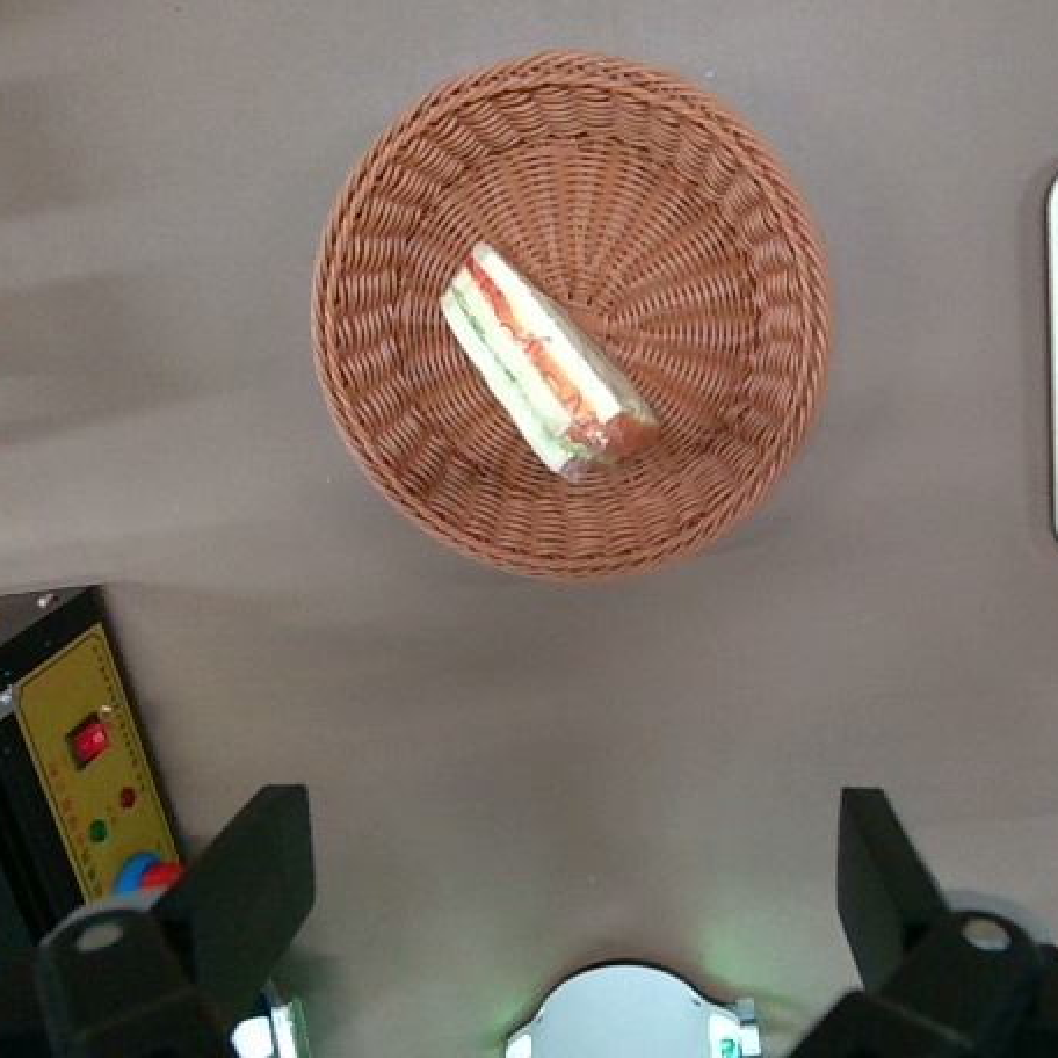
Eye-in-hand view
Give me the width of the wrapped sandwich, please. 0.055 metres
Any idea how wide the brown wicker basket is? 0.289 metres
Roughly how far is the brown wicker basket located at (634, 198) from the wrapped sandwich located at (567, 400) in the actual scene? 0.146 metres
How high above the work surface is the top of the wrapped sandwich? 0.129 metres
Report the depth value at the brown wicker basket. 0.523 metres
